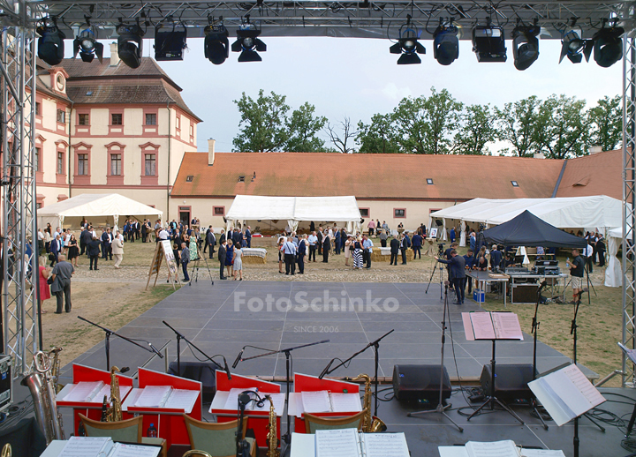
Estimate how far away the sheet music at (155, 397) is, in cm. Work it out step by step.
Opposite edges: (134, 406), (171, 386)
True size: about 42.6 cm
Size in pixels = sqrt((171 - 134)^2 + (406 - 386)^2) = 42 px
Focal length: about 430 px
Distance = focal length * true size / size in pixels = 430 * 42.6 / 42 = 436.1 cm
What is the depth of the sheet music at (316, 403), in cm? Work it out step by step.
Opposite edges: (302, 401), (330, 401)
True size: about 28.6 cm
Size in pixels = 330 - 302 = 28 px
Distance = focal length * true size / size in pixels = 430 * 28.6 / 28 = 439.2 cm
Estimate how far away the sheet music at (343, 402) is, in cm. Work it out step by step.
Opposite edges: (330, 402), (360, 402)
True size: about 31.1 cm
Size in pixels = 360 - 330 = 30 px
Distance = focal length * true size / size in pixels = 430 * 31.1 / 30 = 445.8 cm
